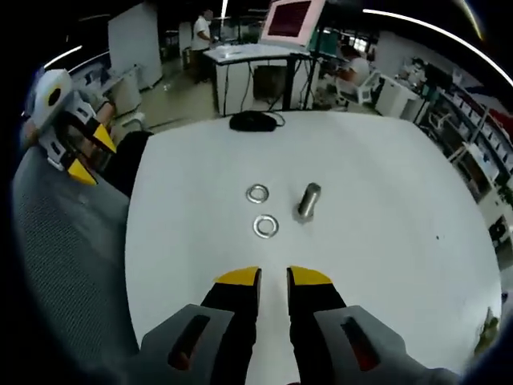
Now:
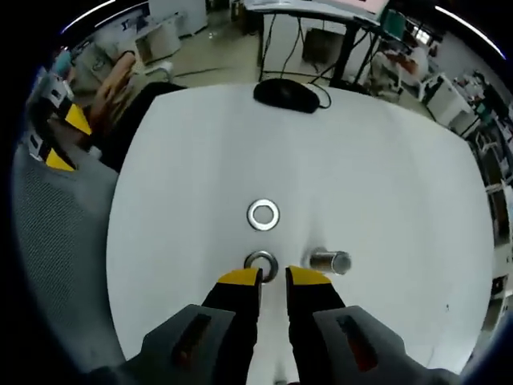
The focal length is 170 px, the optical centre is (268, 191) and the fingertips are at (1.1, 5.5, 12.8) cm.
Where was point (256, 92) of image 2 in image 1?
[231, 124]
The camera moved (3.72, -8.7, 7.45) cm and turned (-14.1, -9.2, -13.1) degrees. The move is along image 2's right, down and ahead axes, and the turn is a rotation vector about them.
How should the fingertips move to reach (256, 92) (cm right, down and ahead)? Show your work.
Same point in image 1: (231, 124)
Lens distortion: too large to triangulate
Depth: about 25.7 cm
Right of the camera: about -2.1 cm
Down from the camera: about -17.1 cm
From the fingertips = (right, down, depth) - fingertips = (-2.1, -17.1, 25.7) - (1.1, 5.5, 12.8) = (-3.2, -22.6, 12.9) cm
Would the fingertips close on that exact spot? no
